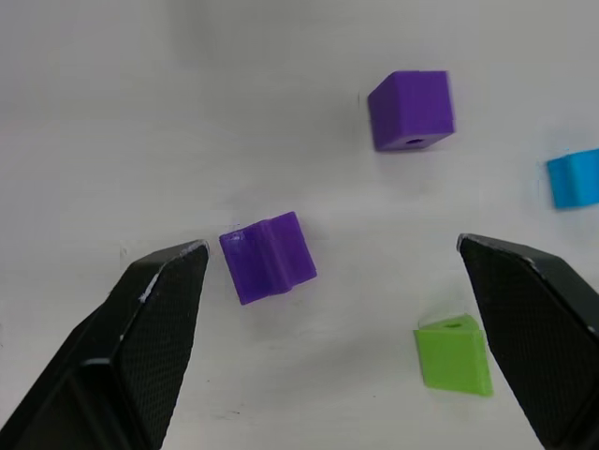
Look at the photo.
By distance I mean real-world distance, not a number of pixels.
The spot at 578,294 and the spot at 115,410 sit about 8 centimetres from each other.
Relative to the camera, the spot at 279,373 sits at a depth of 16 centimetres.
The distance from the camera to the spot at 283,254 is 14 centimetres.
The straight-line distance between the spot at 283,254 and the spot at 306,237 is 3 centimetres.
